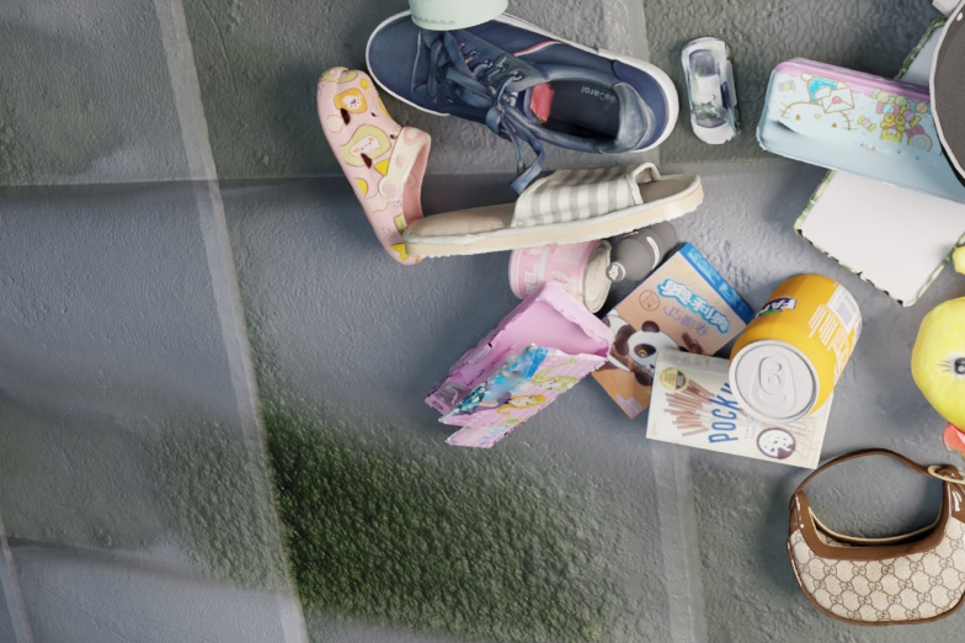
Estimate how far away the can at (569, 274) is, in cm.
100.7
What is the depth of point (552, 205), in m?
0.938
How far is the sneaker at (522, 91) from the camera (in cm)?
95.7
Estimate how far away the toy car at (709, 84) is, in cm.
92.4
